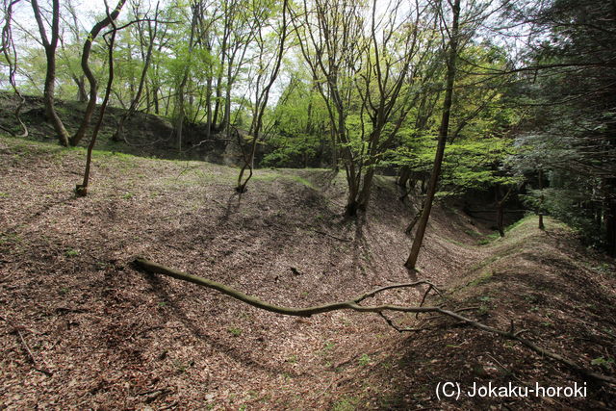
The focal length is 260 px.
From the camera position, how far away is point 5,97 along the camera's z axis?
40.8ft

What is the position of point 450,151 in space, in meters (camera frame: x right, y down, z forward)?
(5.31, -2.00, 9.51)

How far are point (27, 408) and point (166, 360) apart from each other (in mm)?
1333

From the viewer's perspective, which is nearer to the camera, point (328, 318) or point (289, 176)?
point (328, 318)

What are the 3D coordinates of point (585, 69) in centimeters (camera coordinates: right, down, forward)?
(507, -248, 467)

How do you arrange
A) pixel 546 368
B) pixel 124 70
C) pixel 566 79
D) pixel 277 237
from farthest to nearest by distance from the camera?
1. pixel 124 70
2. pixel 277 237
3. pixel 566 79
4. pixel 546 368

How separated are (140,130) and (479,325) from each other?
19757mm

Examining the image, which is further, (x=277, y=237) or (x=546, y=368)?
(x=277, y=237)

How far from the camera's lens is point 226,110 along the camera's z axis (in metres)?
18.0

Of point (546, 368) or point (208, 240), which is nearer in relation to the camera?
point (546, 368)

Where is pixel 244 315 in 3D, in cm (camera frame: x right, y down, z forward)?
(-123, 214, 500)

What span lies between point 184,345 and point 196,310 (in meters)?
0.72

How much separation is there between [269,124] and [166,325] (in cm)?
1673

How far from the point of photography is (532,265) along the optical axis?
7293 millimetres

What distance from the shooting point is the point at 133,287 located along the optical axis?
4.37 metres

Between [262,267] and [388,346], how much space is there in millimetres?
3533

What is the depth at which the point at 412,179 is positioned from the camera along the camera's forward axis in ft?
61.8

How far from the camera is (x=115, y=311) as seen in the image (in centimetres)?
395

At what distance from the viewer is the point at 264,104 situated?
8.23 meters

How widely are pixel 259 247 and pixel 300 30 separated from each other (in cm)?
867

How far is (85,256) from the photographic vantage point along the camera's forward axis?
14.8ft

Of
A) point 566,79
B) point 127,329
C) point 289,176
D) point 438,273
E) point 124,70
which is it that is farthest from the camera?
point 124,70

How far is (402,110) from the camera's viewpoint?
1024 cm
